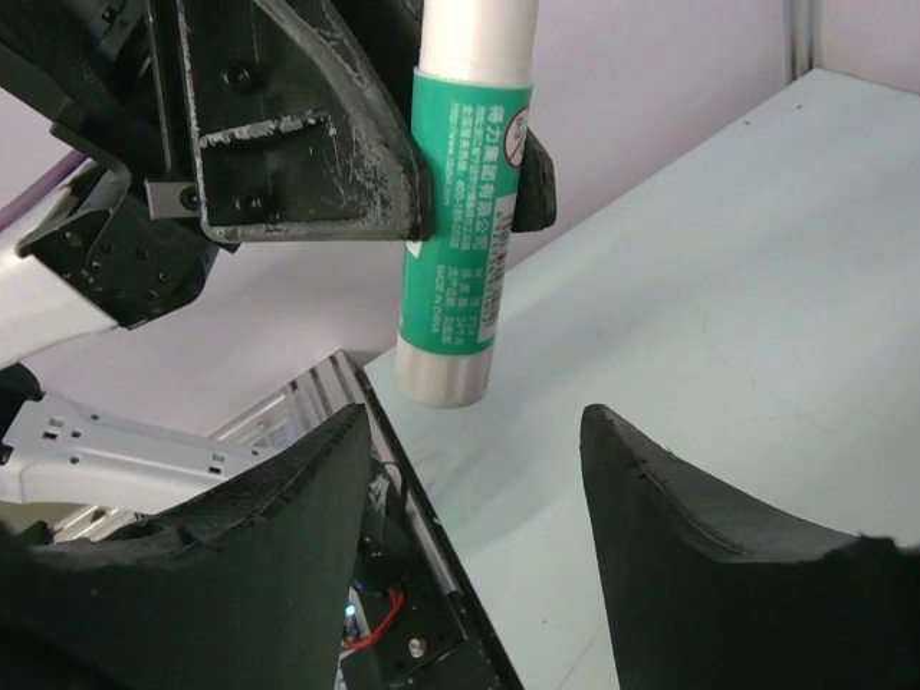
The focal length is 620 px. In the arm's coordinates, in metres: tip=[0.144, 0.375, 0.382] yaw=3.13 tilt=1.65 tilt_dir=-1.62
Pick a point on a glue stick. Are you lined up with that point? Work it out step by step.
Glue stick: at (465, 187)
Spot straight below the gripper: (472, 418)
Gap right in the image: about 0.026 m
Gap up in the image: about -0.005 m, after correcting for the viewing angle (in raw pixels, the point is above the landing spot)
Image right, in the arm's axes = (cos(yaw), sin(yaw)) = (cos(3.13), sin(3.13)) = (-1.000, 0.012)
Image up, in the arm's axes = (-sin(yaw), cos(yaw)) = (-0.012, -1.000)
Move = gap right * image right + gap up * image up = 0.026 * (-1.000, 0.012) + (-0.005) * (-0.012, -1.000) = (-0.026, 0.005) m
New position = tip + move = (0.144, 0.375) + (-0.026, 0.005) = (0.118, 0.380) m
Distance to move = sqrt((-0.026)^2 + 0.005^2) = 0.026 m
Lined up (within 0.02 m)? 0.026 >= 0.02, so no
